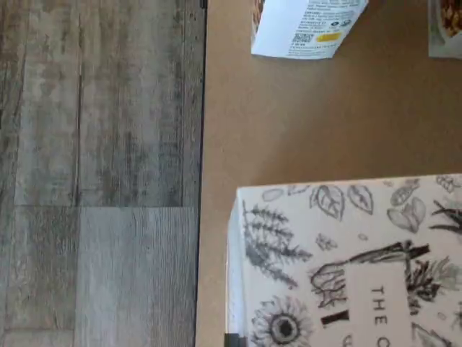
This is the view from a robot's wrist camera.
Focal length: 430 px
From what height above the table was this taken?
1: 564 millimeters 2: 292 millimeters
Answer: 2
